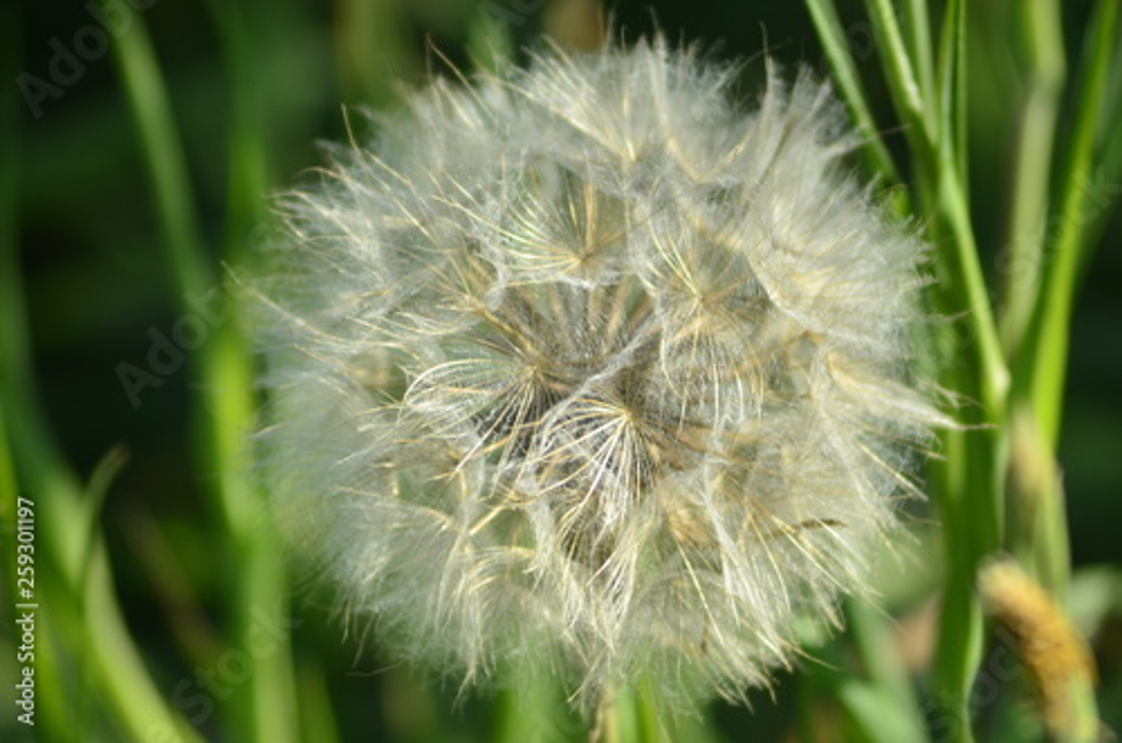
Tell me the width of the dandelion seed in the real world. It's about 0.070 metres across.
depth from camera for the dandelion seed It's roughly 0.224 metres from the lens.
